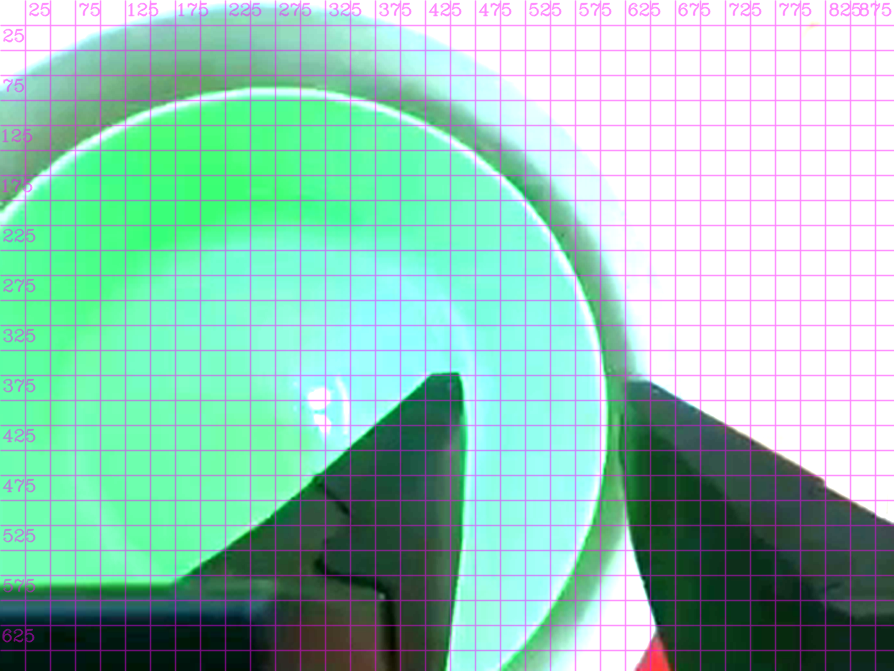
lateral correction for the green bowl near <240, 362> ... Left
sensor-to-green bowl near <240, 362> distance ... 0.188m
